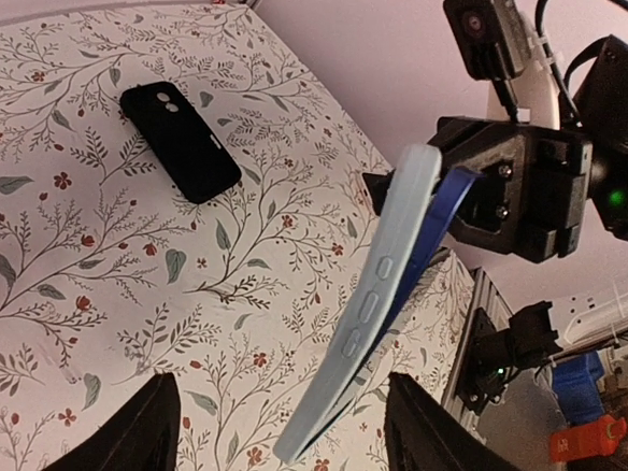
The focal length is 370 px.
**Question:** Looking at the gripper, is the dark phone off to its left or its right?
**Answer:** From what I can see, left.

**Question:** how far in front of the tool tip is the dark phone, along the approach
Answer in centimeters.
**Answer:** Approximately 29.7 centimetres.

